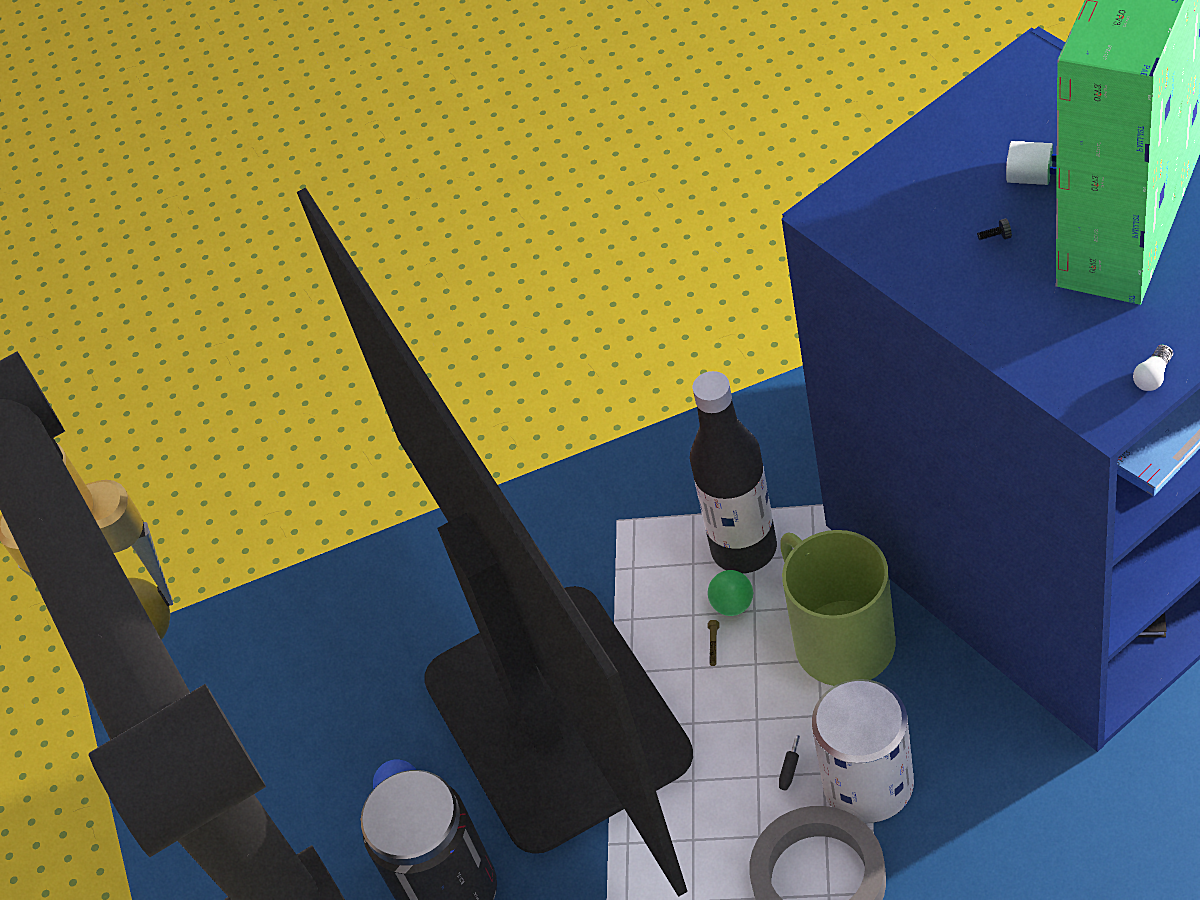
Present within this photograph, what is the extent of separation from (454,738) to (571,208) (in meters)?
1.75

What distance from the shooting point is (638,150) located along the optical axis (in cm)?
345.2

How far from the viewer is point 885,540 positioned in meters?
1.76

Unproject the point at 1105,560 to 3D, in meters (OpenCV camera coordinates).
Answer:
(0.355, 0.078, 1.452)

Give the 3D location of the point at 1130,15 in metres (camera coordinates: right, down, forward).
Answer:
(0.332, -0.272, 1.294)

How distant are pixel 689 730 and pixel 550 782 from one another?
0.412ft

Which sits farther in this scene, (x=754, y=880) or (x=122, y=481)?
(x=122, y=481)

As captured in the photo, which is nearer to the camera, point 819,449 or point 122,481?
point 819,449

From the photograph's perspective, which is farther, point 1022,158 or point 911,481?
point 911,481

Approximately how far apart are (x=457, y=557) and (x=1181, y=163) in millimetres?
593

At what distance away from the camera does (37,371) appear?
133.13 inches

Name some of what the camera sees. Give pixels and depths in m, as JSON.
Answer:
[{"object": "monitor", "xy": [520, 631], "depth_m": 1.615}, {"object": "mug", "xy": [838, 588], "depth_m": 1.778}]

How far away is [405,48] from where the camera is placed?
3.71 m

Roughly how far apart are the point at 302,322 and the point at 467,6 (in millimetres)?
759

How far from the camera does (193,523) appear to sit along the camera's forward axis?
313.5cm

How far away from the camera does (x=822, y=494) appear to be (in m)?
1.81

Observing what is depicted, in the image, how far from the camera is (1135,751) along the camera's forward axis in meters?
1.67

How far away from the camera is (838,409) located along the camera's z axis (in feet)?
5.47
